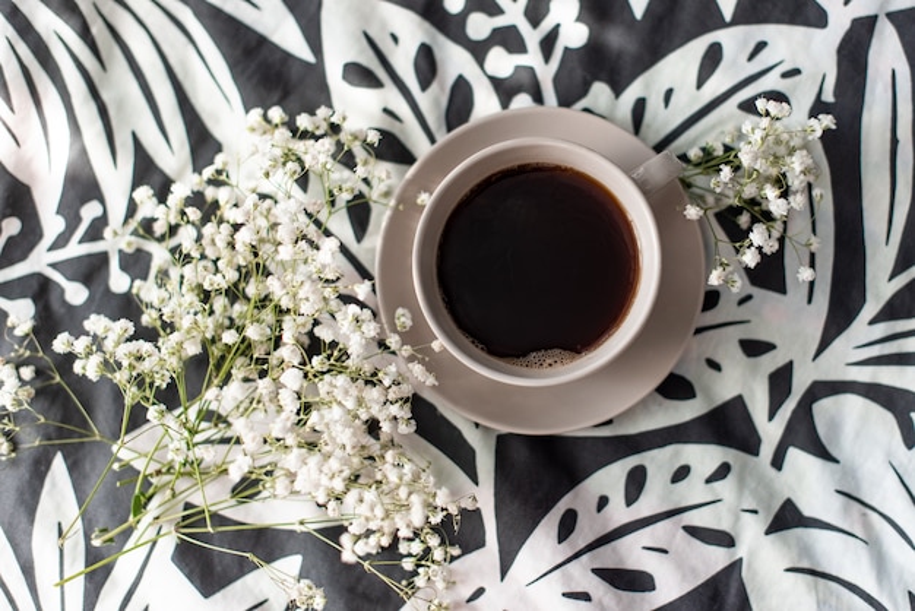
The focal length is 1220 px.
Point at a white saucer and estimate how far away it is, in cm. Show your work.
Location: (583, 391)
Endpoints: (449, 136), (627, 405)
Size in pixels = √((627 − 449)² + (405 − 136)²) = 323 px
Physical size ≈ 13.4 cm
Distance = focal length × physical size / size in pixels = 1220 × 13.4 / 323 = 50.6 cm
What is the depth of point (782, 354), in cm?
53.3
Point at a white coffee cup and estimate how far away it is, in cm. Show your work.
Location: (541, 158)
Endpoints: (442, 342), (670, 155)
Size in pixels = √((670 − 442)² + (342 − 155)²) = 295 px
Physical size ≈ 11.6 cm
Distance = focal length × physical size / size in pixels = 1220 × 11.6 / 295 = 48.0 cm
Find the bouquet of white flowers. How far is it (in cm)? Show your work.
Location: (757, 189)
Endpoints: (728, 287), (782, 103)
Size in pixels = √((782 − 728)² + (287 − 103)²) = 192 px
Physical size ≈ 8.0 cm
Distance = focal length × physical size / size in pixels = 1220 × 8.0 / 192 = 50.8 cm
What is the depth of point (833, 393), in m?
0.53
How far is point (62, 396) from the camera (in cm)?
53.6
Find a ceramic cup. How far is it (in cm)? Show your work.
Location: (547, 249)
Endpoints: (436, 334), (673, 158)
Size in pixels = √((673 − 436)² + (334 − 158)²) = 295 px
Physical size ≈ 12.2 cm
Distance = focal length × physical size / size in pixels = 1220 × 12.2 / 295 = 50.5 cm
